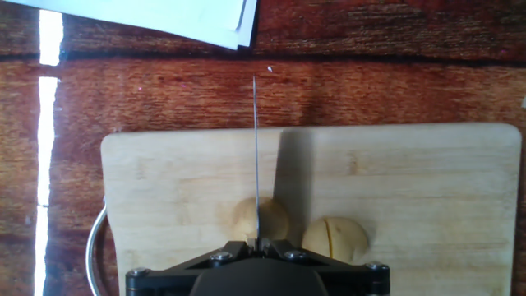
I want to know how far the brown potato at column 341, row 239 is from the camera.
0.286 metres

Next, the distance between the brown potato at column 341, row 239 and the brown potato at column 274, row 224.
0.052 metres

